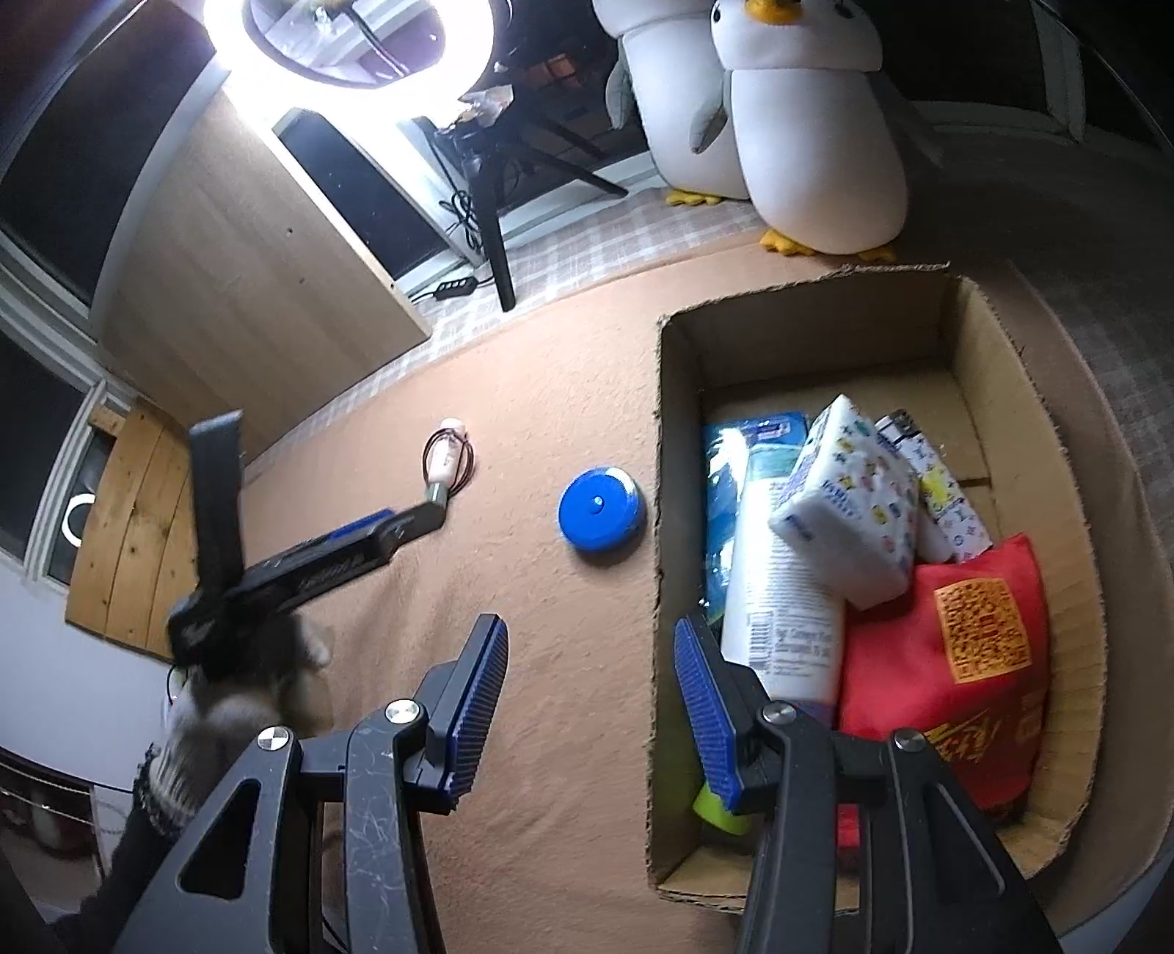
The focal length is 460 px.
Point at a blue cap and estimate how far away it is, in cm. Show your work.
Position in the image: (601, 508)
Opposite edges: (600, 467), (600, 550)
Span in pixels = 550 - 467 = 83 px
True span ≈ 4.8 cm
Distance from the camera = focal length · true span / span in pixels = 460 · 4.8 / 83 = 26.6 cm
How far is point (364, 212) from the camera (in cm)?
43.8
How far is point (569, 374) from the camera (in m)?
0.32
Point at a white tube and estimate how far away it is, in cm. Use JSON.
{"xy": [784, 624], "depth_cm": 14.6}
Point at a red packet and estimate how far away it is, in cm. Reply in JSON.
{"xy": [952, 660], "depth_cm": 10.9}
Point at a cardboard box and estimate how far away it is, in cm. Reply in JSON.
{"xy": [915, 339], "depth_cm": 19.0}
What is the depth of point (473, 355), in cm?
39.7
